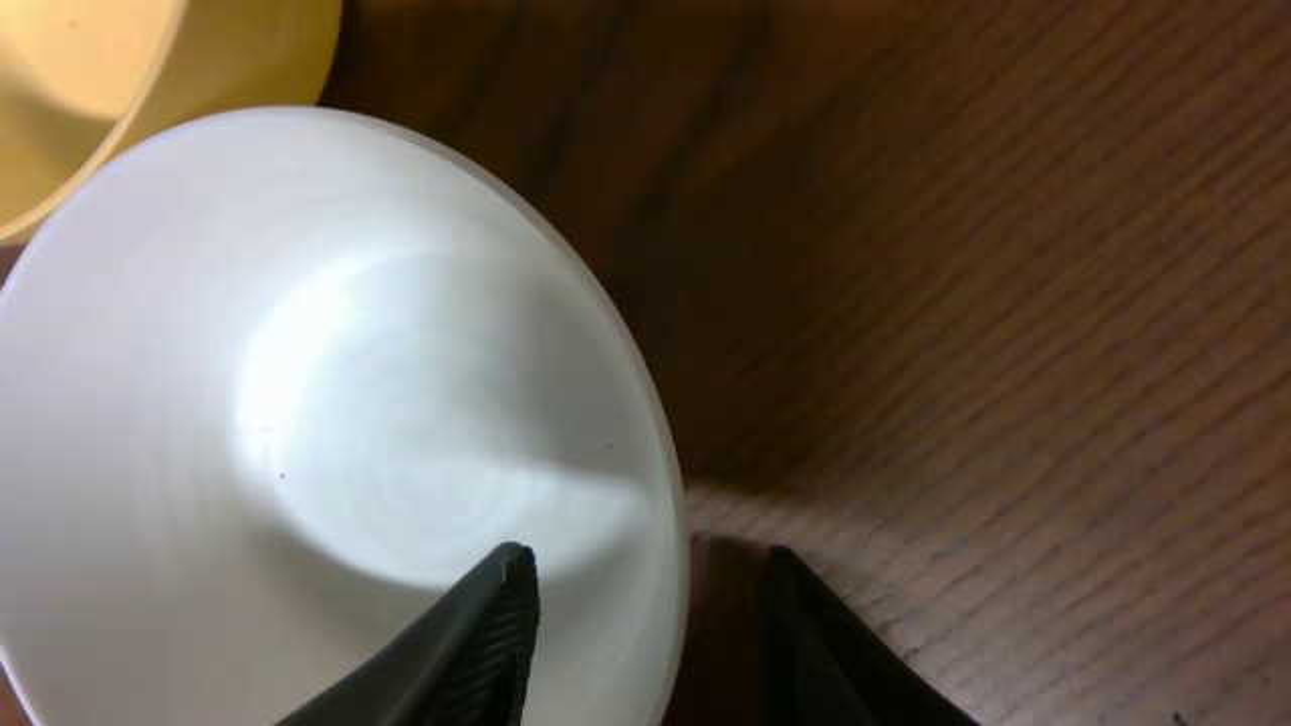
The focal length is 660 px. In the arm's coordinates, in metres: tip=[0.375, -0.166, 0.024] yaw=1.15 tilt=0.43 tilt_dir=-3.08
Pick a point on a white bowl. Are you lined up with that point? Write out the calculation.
White bowl: pixel (329, 392)
Spot straight below the gripper: (669, 543)
Offset right in the picture ≈ -0.077 m
Offset up in the picture ≈ 0.025 m
Picture right, in the arm's axes = (cos(yaw), sin(yaw)) = (cos(1.15), sin(1.15)) = (0.408, 0.913)
Picture up, in the arm's axes = (-sin(yaw), cos(yaw)) = (-0.913, 0.408)
Move = offset right × picture right + offset up × picture up = -0.077 × (0.408, 0.913) + 0.025 × (-0.913, 0.408) = (-0.054, -0.060) m
New position = tip + move = (0.375, -0.166) + (-0.054, -0.060) = (0.321, -0.226) m
Distance to move = √((-0.054)² + (-0.060)²) = 0.081 m
Lined up (within 0.02 m)? 0.081 ≥ 0.02, so no
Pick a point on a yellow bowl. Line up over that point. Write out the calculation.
Yellow bowl: pixel (118, 67)
Spot straight below the gripper: (669, 543)
Offset right in the picture ≈ -0.128 m
Offset up in the picture ≈ 0.098 m
Picture right, in the arm's axes = (cos(yaw), sin(yaw)) = (cos(1.15), sin(1.15)) = (0.408, 0.913)
Picture up, in the arm's axes = (-sin(yaw), cos(yaw)) = (-0.913, 0.408)
Move = offset right × picture right + offset up × picture up = -0.128 × (0.408, 0.913) + 0.098 × (-0.913, 0.408) = (-0.142, -0.077) m
New position = tip + move = (0.375, -0.166) + (-0.142, -0.077) = (0.233, -0.243) m
Distance to move = √((-0.142)² + (-0.077)²) = 0.162 m
Lined up before moving (within 0.02 m)? 0.162 ≥ 0.02, so no
